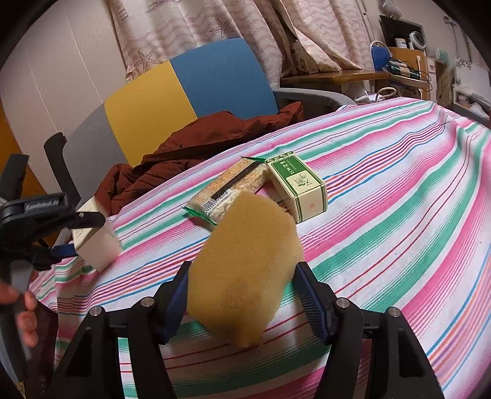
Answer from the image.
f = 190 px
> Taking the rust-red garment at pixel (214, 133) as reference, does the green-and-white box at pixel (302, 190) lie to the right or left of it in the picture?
right
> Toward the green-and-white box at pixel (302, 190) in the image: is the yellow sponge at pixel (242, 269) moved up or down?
up
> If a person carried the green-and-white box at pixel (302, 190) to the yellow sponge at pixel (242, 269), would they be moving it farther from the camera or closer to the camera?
closer
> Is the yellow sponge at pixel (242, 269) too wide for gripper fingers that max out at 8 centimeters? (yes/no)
no
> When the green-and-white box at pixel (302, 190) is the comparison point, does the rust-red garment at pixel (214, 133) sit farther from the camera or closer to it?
farther
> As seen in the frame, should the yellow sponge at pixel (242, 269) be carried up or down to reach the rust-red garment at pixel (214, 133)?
up
